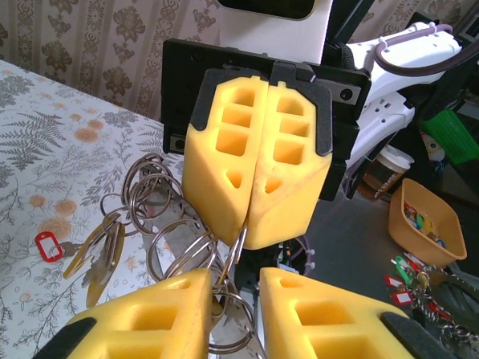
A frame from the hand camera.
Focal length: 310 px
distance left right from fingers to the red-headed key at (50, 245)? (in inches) Should be 9.4 in to the left.
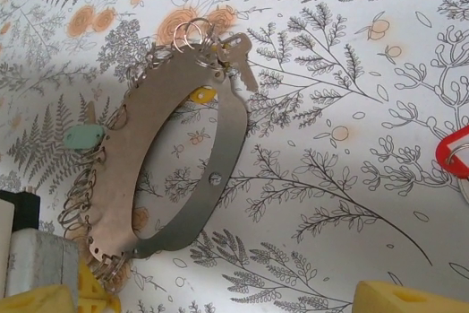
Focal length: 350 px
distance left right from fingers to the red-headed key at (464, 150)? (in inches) Should be 4.6 in to the right.
